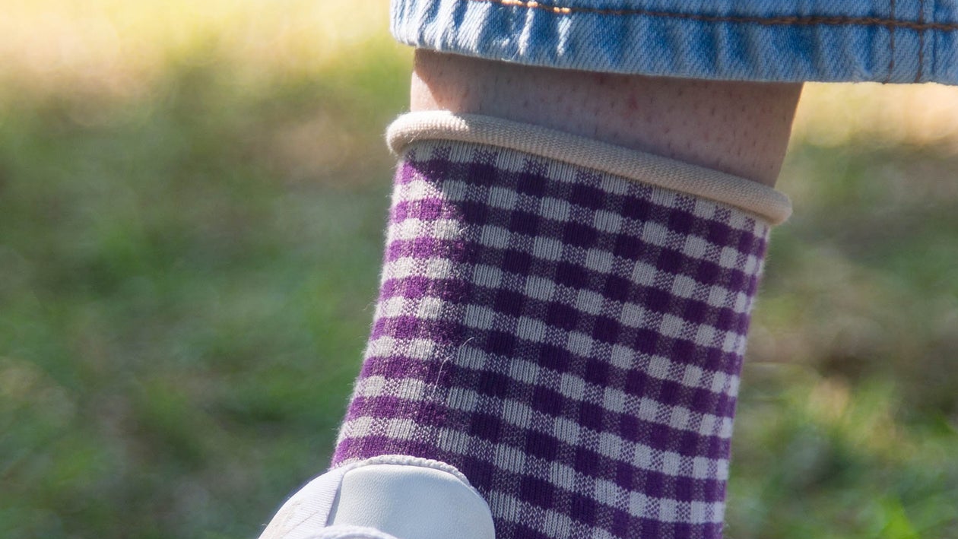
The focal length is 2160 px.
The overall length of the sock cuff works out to 8 cm.
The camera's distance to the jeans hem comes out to 43 cm.
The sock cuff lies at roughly 45 cm from the camera.
